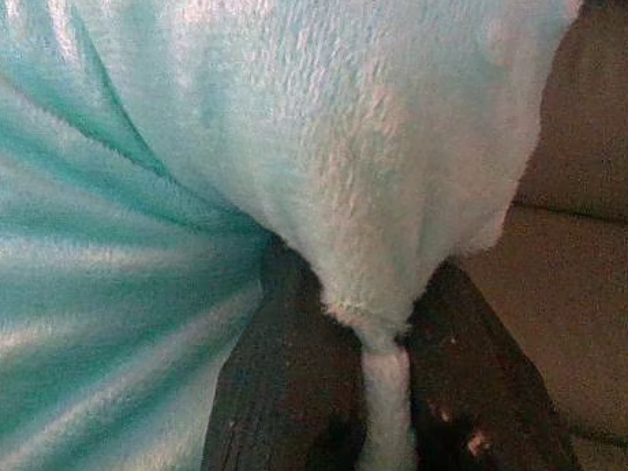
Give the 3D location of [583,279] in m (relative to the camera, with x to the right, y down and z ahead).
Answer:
(0.258, 0.041, 0.533)

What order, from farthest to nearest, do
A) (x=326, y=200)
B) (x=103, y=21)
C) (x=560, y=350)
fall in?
(x=560, y=350) > (x=103, y=21) > (x=326, y=200)

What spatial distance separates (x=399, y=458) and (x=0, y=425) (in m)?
0.066

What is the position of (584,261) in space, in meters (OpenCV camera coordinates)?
(0.267, 0.025, 0.549)

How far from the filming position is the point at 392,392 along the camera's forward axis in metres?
0.066

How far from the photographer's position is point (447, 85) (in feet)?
0.205

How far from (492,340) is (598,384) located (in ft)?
1.481

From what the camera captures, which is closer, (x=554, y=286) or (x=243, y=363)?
(x=243, y=363)

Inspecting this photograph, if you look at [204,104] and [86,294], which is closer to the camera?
[204,104]

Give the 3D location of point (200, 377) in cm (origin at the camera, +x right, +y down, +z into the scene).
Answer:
(-2.0, 2.5, 9.7)

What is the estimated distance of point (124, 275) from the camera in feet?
0.314

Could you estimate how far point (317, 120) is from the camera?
61 mm

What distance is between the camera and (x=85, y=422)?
9.2 centimetres

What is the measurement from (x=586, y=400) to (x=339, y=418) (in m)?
0.455

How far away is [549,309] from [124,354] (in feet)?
1.575

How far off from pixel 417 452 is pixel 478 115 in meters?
0.041

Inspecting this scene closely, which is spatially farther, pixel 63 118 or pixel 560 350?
pixel 560 350

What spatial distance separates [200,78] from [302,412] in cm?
4.3

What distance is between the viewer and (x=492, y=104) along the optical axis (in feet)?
0.217

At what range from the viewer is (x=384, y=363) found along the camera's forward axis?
0.217 ft

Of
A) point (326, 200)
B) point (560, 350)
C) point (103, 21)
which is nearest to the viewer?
point (326, 200)

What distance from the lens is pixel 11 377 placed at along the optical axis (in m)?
0.092

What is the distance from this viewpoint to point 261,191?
6.9cm
